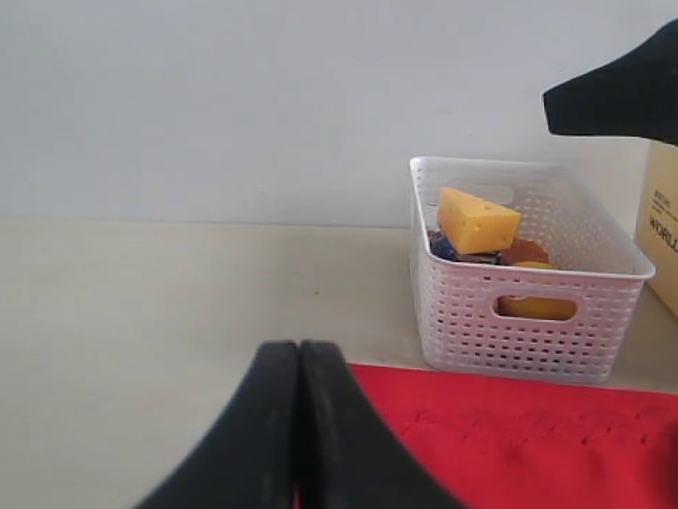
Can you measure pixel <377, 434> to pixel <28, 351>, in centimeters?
They're about 47.0 centimeters apart.

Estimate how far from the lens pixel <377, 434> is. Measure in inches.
Its depth is about 3.5 inches.

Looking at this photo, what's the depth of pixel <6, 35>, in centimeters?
About 61.3 centimeters.

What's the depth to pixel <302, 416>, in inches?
I'd estimate 3.8 inches.

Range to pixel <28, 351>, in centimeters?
Looks like 49.6 centimeters.

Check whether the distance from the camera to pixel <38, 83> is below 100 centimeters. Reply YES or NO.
YES

